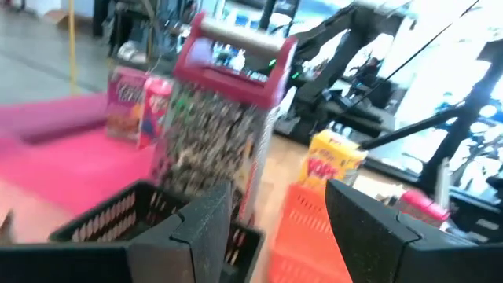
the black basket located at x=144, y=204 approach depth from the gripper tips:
6.0 inches
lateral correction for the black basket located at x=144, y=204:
left
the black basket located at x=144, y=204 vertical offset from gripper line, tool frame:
down by 4.3 inches
